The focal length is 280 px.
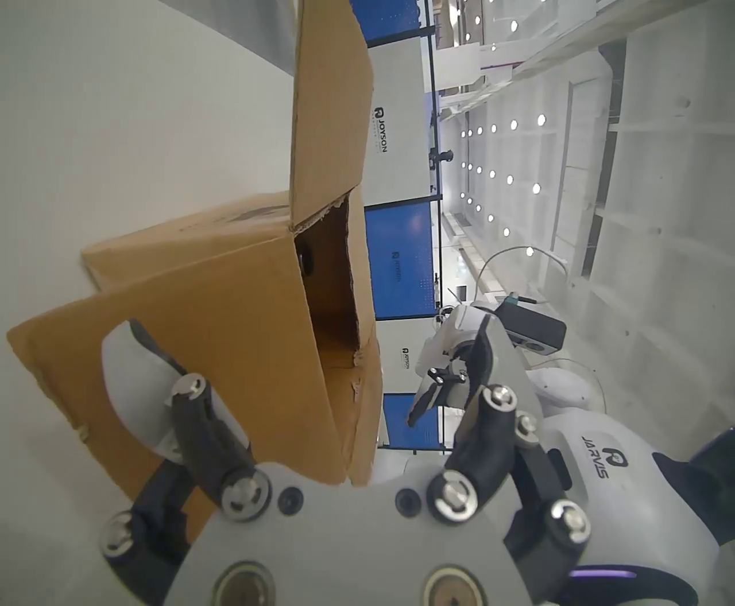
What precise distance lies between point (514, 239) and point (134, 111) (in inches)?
305.35

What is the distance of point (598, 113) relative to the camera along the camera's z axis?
4072 millimetres

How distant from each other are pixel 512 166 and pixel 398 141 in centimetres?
529.9

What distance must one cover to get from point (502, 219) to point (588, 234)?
7.771 feet

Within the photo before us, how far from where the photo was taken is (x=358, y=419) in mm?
300

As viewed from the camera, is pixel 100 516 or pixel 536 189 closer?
pixel 100 516

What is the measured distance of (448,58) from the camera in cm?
432.4

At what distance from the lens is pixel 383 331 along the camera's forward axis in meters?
3.802

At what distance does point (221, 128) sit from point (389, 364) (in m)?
3.901

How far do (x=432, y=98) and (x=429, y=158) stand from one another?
1.649 ft

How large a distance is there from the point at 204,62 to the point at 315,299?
336mm

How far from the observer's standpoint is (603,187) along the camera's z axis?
171.12 inches

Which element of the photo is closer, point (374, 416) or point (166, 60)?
point (166, 60)

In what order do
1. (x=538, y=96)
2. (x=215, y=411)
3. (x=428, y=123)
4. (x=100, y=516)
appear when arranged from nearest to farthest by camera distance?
1. (x=215, y=411)
2. (x=100, y=516)
3. (x=428, y=123)
4. (x=538, y=96)

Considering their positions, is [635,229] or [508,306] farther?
[635,229]

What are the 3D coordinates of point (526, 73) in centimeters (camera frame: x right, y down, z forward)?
(328.1, -437.4, 479.3)

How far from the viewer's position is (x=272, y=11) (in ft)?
5.979

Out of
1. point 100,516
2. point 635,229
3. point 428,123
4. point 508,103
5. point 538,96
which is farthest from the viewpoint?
point 508,103

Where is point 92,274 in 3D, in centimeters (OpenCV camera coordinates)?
(-17.9, -2.4, 18.1)

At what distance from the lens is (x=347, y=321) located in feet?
1.502

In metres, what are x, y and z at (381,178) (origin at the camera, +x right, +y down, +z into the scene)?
(0.318, -1.348, 2.853)

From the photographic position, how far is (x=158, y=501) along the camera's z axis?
0.236ft

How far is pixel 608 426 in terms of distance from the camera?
432 mm
